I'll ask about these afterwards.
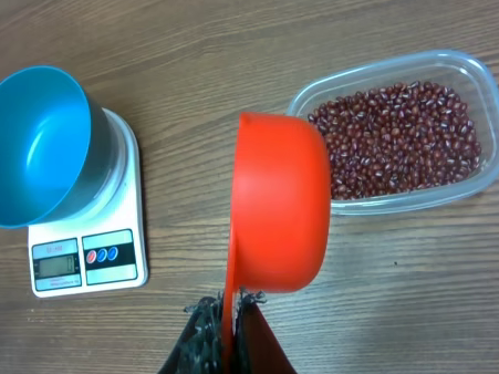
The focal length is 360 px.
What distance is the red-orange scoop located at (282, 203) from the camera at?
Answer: around 3.7 inches
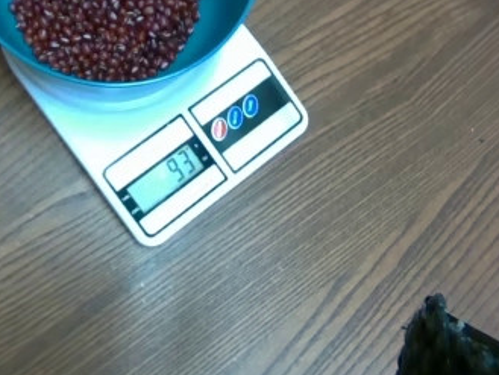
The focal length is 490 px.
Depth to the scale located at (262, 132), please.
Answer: around 13.7 inches
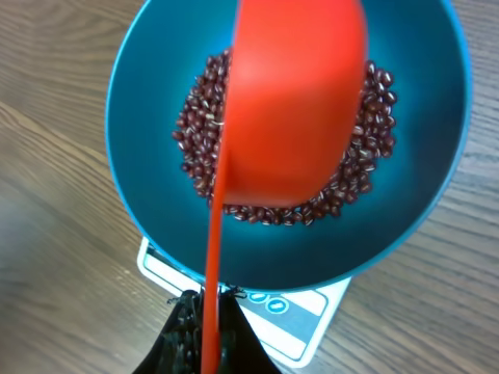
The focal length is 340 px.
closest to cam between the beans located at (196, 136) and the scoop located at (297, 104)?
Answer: the scoop
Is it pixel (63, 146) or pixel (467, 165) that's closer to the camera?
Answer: pixel (467, 165)
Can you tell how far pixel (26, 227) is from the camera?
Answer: around 13.3 inches
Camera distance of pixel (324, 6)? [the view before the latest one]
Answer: around 15.6 inches
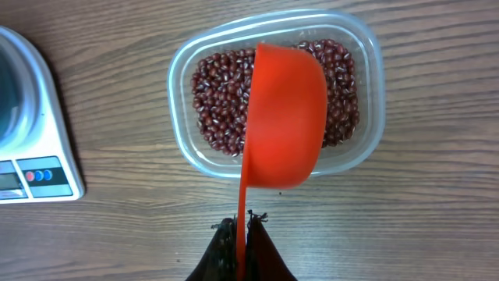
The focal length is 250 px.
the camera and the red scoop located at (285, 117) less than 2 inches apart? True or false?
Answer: false
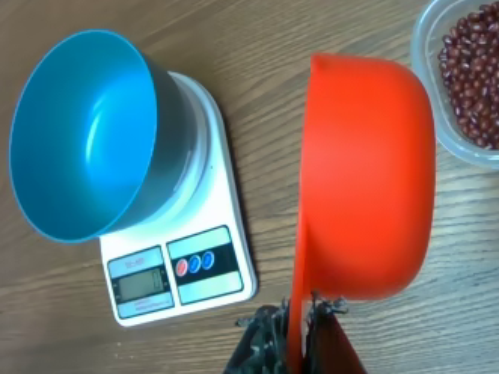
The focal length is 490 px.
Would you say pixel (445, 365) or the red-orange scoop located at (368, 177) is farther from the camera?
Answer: pixel (445, 365)
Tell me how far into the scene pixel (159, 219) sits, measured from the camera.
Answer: around 16.7 inches
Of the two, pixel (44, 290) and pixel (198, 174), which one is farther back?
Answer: pixel (44, 290)
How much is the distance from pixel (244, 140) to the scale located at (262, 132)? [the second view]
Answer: around 0.5 inches
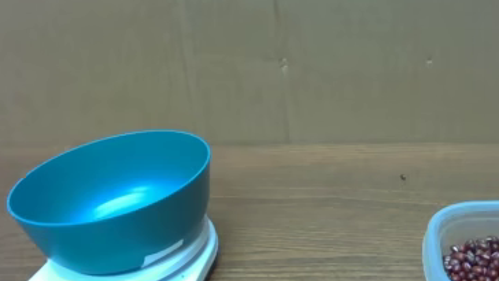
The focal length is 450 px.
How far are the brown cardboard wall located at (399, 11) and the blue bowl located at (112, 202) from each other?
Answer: around 15.7 inches
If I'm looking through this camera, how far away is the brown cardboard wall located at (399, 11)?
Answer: around 21.3 inches
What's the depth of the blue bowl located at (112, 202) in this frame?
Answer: around 17.8 inches
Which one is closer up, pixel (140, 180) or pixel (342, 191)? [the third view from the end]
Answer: pixel (342, 191)
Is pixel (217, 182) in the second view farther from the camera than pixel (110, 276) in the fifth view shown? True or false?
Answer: false
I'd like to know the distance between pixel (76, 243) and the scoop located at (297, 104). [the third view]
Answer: around 11.8 inches
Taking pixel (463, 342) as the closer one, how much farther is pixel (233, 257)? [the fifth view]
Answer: around 3.3 inches
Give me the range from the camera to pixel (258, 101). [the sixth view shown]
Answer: around 25.4 inches
